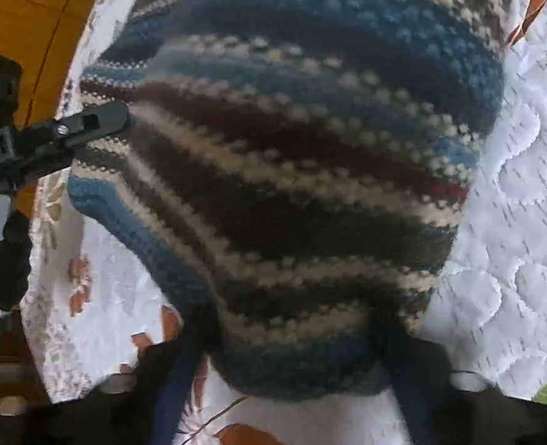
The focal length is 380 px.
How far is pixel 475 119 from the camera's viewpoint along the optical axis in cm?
9.1

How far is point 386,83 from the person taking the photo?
0.082 metres

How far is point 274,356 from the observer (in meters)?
0.108

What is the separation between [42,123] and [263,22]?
0.539 ft

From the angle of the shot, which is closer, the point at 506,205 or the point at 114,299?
the point at 506,205

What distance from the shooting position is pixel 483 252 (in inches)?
4.59

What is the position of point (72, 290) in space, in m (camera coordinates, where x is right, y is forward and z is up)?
(-0.214, 0.361, -0.073)

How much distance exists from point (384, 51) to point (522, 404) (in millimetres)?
90

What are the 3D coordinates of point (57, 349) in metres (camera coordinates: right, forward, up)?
(-0.269, 0.400, -0.158)

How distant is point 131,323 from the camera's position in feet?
0.875

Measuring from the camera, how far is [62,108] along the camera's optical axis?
55.0 cm

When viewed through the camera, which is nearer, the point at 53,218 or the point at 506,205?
the point at 506,205

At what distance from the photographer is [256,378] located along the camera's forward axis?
112 millimetres

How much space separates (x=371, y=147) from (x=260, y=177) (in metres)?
0.028

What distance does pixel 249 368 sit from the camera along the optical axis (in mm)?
111

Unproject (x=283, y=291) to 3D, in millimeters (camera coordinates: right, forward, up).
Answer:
(3, 103, -19)

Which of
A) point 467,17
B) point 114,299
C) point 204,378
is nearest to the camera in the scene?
point 467,17

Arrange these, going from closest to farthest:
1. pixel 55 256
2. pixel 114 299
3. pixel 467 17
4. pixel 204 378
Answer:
pixel 467 17 < pixel 204 378 < pixel 114 299 < pixel 55 256

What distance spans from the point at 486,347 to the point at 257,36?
0.120 m

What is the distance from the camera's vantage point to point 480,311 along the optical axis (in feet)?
0.373

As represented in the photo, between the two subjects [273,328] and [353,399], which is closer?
[273,328]

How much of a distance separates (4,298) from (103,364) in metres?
0.111
